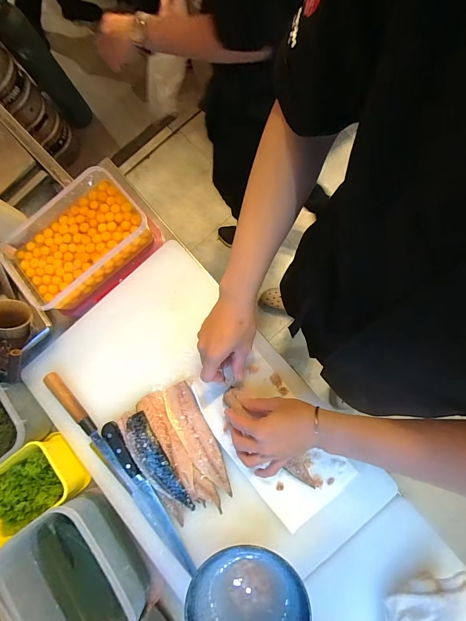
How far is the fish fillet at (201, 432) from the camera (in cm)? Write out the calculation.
Opposite edges: (173, 385), (230, 496)
True span across the line of sight ~ 21.6 cm
Span in pixels = sqrt((230 - 173)**2 + (496 - 385)**2) = 125 px
Focal length ~ 300 px
Depth = focal length * true span / span in pixels = 300 * 21.6 / 125 = 51.8 cm
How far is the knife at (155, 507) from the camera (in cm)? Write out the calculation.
Opposite edges: (106, 424), (191, 576)
True span across the line of sight ~ 30.1 cm
Span in pixels = sqrt((191 - 106)**2 + (576 - 424)**2) = 174 px
Depth = focal length * true span / span in pixels = 300 * 30.1 / 174 = 51.9 cm
